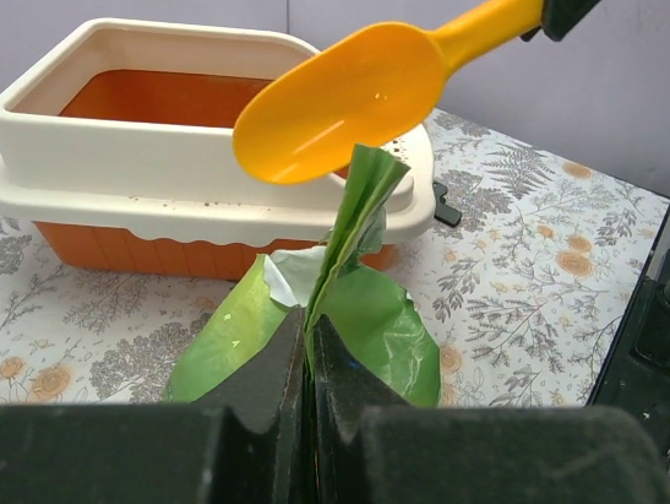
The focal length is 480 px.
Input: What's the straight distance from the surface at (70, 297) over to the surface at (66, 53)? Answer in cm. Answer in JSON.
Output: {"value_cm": 23.1}
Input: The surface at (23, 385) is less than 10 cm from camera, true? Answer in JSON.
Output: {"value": false}
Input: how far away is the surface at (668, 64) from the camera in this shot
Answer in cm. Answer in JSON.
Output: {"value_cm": 64.4}
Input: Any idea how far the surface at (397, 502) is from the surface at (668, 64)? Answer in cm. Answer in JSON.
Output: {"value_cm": 79.4}
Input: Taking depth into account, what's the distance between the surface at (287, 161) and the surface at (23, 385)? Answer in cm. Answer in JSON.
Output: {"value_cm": 28.8}
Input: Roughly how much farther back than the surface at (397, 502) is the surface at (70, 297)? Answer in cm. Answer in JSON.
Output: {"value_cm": 40.9}
